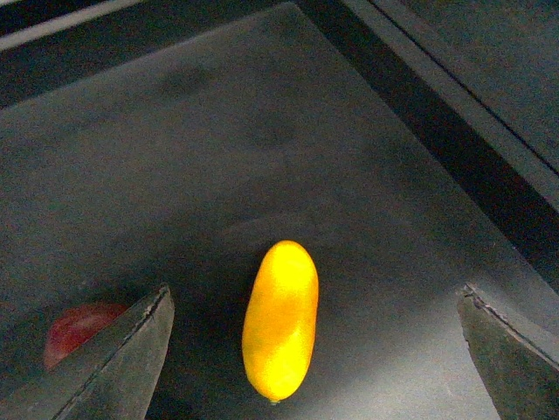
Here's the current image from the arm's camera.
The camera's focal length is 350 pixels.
**Question:** Tell me the distance between the camera and the red roundish fruit at <79, 328>.
1. 26.1cm
2. 18.0cm
**Answer:** 1.

**Question:** how far apart the yellow-orange mango at <279, 319> and the red roundish fruit at <79, 328>
1. 10.4cm
2. 15.2cm
**Answer:** 2.

**Question:** Between the spot at pixel <414, 62> and the spot at pixel <285, 76>, how far is it?
1. 17.3cm
2. 121.8cm
3. 33.2cm
4. 63.6cm
**Answer:** 1.

